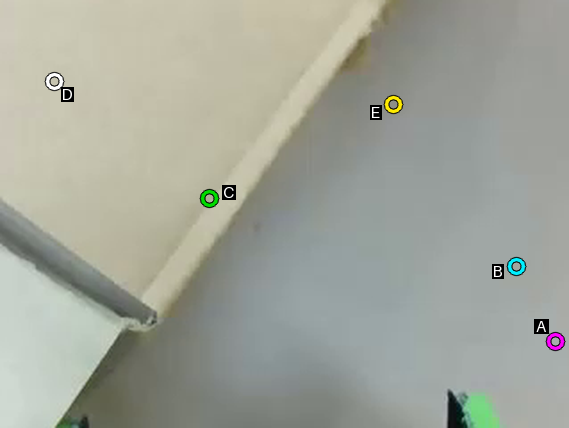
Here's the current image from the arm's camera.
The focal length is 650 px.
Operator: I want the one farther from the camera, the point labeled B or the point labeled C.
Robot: point labeled B
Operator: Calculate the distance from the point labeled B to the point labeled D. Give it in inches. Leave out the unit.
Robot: 8
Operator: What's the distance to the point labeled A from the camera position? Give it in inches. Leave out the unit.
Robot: 11
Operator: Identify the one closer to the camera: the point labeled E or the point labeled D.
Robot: point labeled D
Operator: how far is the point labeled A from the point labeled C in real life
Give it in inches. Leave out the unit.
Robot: 8
